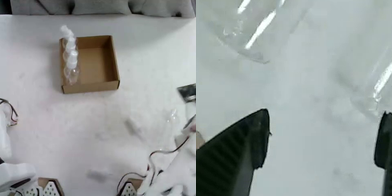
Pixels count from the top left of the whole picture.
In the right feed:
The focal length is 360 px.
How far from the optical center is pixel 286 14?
0.210 meters

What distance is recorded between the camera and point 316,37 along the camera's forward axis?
0.216 meters

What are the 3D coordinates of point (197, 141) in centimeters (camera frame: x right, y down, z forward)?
(-6.3, 2.9, 23.8)

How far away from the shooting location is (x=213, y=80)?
8.77 inches

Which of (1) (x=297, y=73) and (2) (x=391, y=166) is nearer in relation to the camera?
(2) (x=391, y=166)

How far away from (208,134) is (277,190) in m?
0.065

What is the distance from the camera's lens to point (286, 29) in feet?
0.699

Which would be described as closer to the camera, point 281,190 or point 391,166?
point 391,166

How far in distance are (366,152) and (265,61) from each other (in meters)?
0.096

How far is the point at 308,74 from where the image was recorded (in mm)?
226

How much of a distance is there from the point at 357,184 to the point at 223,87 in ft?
0.390

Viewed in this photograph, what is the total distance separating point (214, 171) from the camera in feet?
0.330

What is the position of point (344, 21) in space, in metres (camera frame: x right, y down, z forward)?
(0.030, -0.046, 0.214)

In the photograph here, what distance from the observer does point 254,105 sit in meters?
0.232

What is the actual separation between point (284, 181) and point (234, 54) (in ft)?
0.321

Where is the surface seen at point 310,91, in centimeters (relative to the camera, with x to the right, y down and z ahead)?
(1.1, -0.4, 23.0)

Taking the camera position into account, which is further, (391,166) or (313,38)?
(313,38)

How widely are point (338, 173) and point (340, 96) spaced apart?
0.060 metres

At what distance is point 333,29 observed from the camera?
0.215 meters

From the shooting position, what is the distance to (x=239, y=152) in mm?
110

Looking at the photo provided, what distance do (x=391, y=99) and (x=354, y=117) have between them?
27 mm
